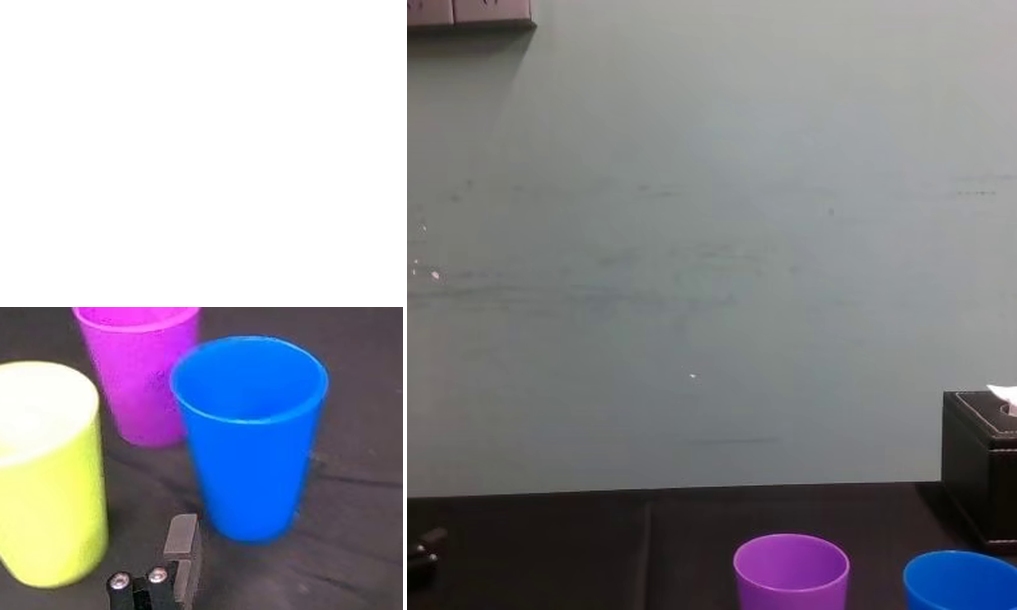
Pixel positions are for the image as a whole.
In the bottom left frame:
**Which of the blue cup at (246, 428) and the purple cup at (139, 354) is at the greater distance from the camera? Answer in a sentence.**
Of the two, the blue cup at (246, 428) and the purple cup at (139, 354), the farther is the purple cup.

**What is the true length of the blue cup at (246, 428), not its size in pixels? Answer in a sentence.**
The maximum extent of the blue cup at (246, 428) is roughly 9 cm.

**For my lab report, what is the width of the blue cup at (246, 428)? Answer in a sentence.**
Measured across, the blue cup at (246, 428) comes to 5 cm.

